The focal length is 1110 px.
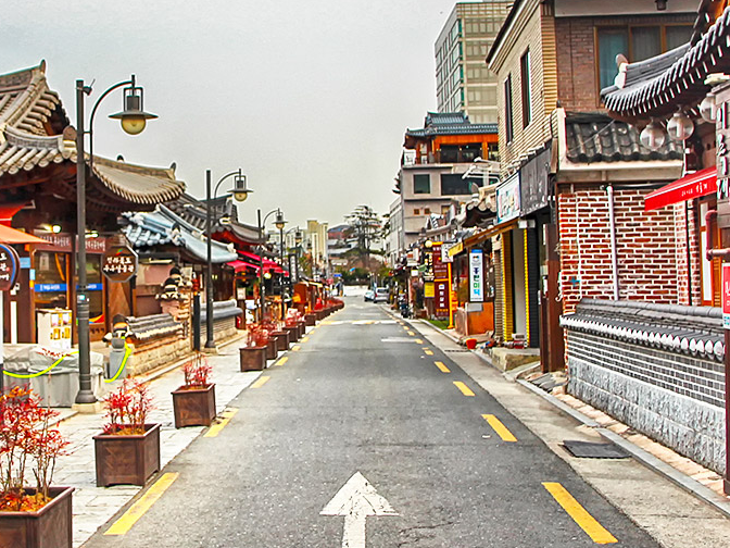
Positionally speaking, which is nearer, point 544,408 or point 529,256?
point 544,408

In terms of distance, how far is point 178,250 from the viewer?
36461 millimetres

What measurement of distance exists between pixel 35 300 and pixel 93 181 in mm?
2777

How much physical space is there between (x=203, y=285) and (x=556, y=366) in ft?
105

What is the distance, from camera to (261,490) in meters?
10.8

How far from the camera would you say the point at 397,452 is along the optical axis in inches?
520

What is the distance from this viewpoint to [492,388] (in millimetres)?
21742

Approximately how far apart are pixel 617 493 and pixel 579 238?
12414 mm

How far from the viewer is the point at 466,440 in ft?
46.8

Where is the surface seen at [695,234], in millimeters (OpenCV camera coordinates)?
(5429, -683, 19240)

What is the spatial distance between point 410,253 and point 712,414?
60.0 m

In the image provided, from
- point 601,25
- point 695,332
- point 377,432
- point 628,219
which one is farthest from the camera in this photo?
point 601,25

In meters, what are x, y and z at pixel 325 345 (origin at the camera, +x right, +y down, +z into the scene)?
(-1.43, 2.46, 38.88)

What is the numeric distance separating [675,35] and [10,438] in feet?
75.4

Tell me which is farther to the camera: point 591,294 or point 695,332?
point 591,294

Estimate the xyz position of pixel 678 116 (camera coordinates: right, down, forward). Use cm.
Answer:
(437, -223, 1620)

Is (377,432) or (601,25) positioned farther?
(601,25)

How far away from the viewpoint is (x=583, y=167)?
22629mm

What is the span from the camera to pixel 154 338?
87.8 ft

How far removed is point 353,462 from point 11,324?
33.9 ft

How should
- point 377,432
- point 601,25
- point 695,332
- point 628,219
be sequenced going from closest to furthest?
1. point 695,332
2. point 377,432
3. point 628,219
4. point 601,25

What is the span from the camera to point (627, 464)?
1260 centimetres

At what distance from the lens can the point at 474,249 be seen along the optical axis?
1485 inches
